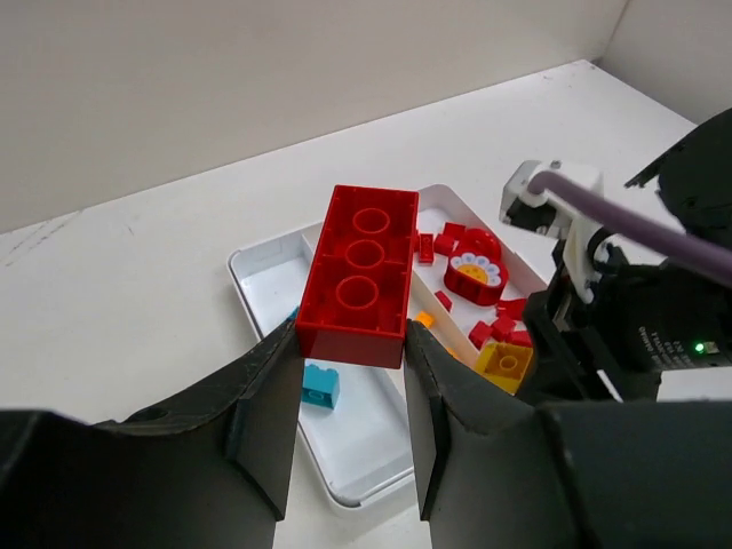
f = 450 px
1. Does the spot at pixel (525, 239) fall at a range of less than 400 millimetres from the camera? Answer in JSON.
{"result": false}
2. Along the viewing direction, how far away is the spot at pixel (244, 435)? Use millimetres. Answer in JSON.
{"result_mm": 81}
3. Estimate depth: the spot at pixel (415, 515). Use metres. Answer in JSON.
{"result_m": 0.342}
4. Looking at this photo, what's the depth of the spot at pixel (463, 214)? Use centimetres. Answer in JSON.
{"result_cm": 51.3}
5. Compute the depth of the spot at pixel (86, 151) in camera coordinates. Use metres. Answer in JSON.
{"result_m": 0.491}
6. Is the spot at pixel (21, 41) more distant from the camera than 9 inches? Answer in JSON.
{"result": true}
